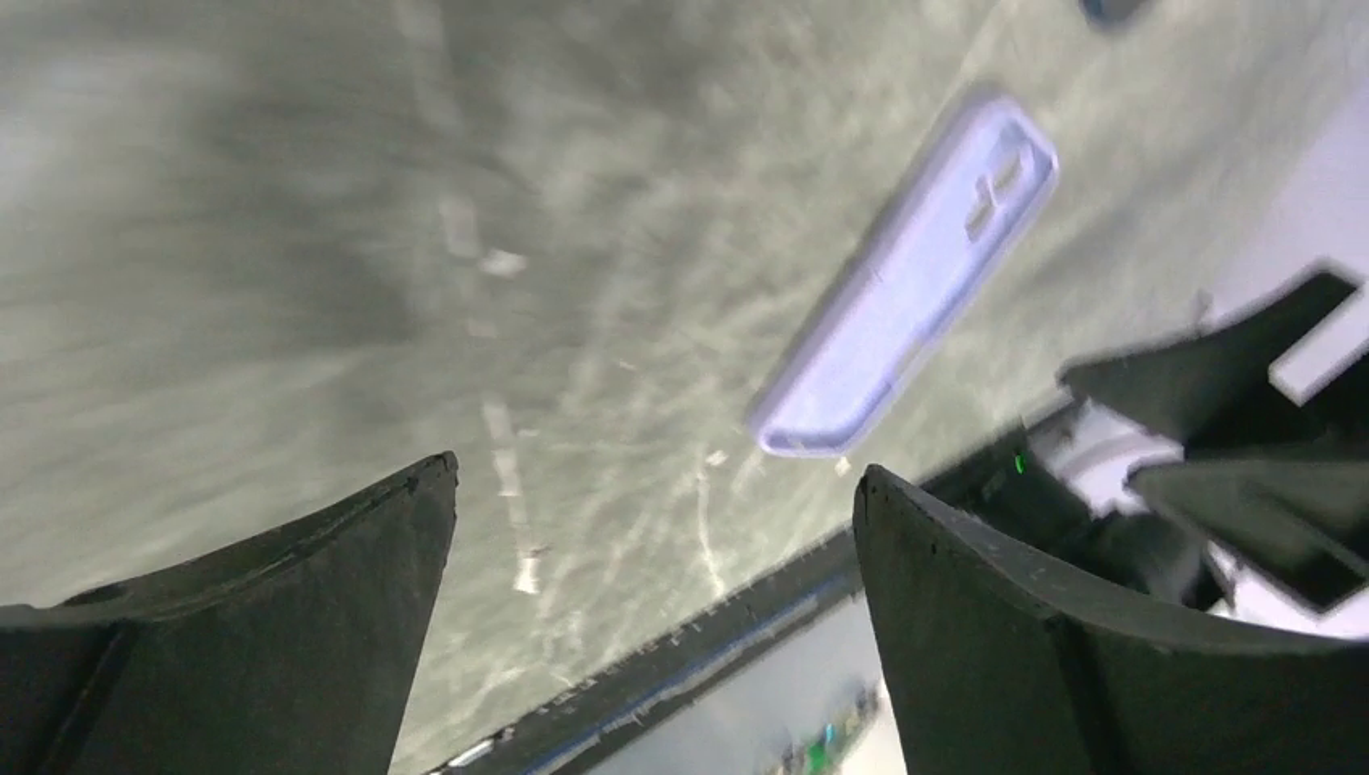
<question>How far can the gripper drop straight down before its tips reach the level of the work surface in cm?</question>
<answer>5.9</answer>
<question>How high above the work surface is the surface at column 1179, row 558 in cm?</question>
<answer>12.6</answer>
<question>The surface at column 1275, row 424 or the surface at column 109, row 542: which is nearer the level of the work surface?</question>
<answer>surface at column 109, row 542</answer>
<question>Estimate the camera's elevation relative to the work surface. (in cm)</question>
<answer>13.7</answer>
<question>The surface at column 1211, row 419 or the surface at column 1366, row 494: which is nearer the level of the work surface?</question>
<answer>surface at column 1211, row 419</answer>
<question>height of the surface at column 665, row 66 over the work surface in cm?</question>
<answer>0.0</answer>
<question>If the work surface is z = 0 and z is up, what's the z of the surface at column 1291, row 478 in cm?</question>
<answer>13.5</answer>
